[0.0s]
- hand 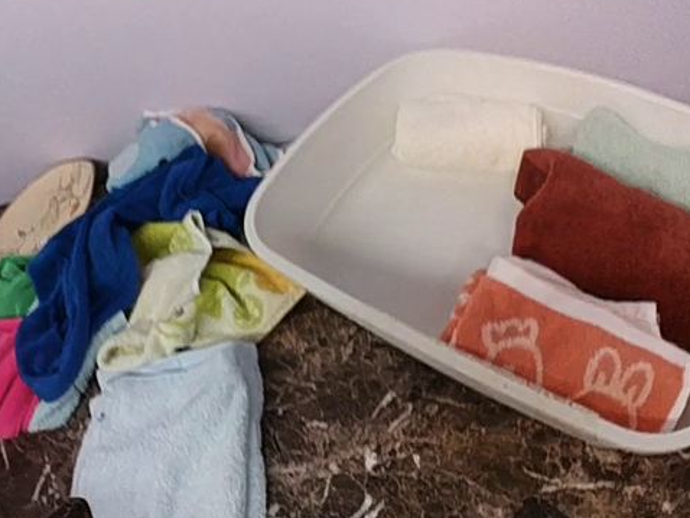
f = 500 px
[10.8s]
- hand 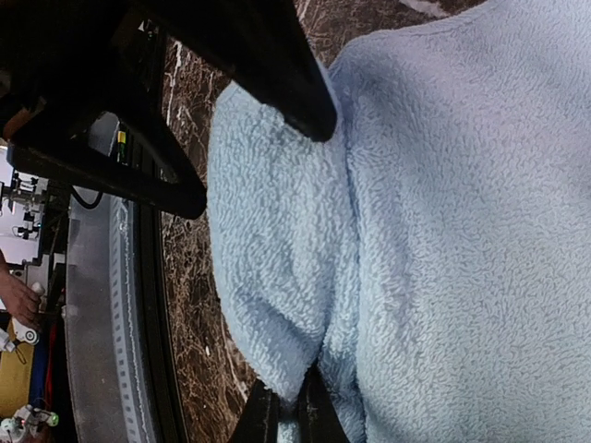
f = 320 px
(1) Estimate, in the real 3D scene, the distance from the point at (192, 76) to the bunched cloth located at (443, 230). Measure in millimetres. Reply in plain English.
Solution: From the point at (192, 76) to the bunched cloth located at (443, 230) it is 227 millimeters.
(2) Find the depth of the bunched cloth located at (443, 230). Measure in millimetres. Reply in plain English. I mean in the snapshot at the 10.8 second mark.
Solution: Along the camera's viewing axis, the bunched cloth located at (443, 230) is 77 millimeters out.
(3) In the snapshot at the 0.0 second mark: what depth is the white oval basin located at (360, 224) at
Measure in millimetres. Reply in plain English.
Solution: The picture puts the white oval basin located at (360, 224) at a depth of 418 millimeters.
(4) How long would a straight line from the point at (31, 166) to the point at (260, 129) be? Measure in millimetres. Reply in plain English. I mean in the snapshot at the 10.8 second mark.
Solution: The point at (31, 166) and the point at (260, 129) are 80 millimeters apart.
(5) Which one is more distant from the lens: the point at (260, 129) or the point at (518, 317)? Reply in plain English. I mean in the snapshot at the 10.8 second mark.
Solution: Of the point at (260, 129) and the point at (518, 317), the one farther from the camera is the point at (260, 129).
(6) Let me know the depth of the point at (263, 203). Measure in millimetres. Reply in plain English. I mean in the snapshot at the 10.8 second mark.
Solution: The point at (263, 203) is at a depth of 87 millimeters.
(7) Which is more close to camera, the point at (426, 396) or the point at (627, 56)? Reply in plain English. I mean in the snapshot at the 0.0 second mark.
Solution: Comparing the point at (426, 396) and the point at (627, 56), the smaller distance from the camera belongs to the point at (426, 396).
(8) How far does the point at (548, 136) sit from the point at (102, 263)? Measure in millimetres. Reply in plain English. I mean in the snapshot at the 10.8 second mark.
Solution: The point at (102, 263) and the point at (548, 136) sit about 383 millimeters from each other.
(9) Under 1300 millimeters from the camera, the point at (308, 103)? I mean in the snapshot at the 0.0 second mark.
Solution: Yes.
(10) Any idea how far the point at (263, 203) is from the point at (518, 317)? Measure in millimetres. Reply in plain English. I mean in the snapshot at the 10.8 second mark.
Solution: Measured in 3D, the distance from the point at (263, 203) to the point at (518, 317) is 75 millimeters.
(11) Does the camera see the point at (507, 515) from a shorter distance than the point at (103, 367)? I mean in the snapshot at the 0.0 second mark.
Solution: Yes.
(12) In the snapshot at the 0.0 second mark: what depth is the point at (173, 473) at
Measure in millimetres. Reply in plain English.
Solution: In camera coordinates, the point at (173, 473) has a depth of 304 millimeters.
